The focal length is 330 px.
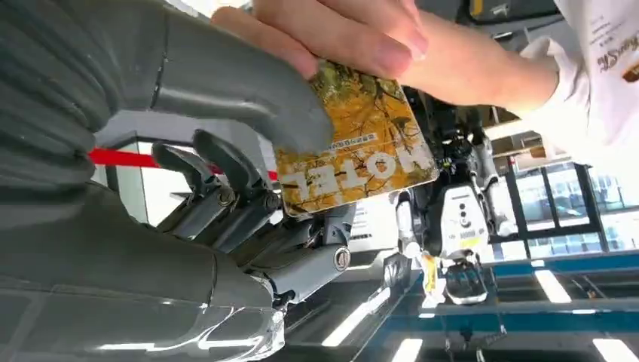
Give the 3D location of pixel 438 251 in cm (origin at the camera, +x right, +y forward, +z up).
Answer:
(65.4, 179.6, -37.7)

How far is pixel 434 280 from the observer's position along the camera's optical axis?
186.4cm

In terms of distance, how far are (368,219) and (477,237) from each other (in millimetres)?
5455

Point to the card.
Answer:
[354, 147]

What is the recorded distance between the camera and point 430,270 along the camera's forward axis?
186.5 centimetres

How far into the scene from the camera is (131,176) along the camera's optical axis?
10.533 feet

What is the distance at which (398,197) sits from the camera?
1.842 m

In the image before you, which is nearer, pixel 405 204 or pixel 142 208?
pixel 405 204

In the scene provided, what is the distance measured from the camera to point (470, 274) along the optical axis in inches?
73.33

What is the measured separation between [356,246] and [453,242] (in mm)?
5681

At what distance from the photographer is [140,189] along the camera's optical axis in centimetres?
314.7

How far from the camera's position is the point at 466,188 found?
1785 millimetres

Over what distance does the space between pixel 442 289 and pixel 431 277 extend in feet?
0.363

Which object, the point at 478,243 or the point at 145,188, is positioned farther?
the point at 145,188

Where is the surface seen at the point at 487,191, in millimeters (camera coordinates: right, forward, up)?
(1001, 1933, -51)

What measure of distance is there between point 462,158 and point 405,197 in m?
0.405

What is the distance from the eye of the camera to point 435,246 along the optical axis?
180.9 cm
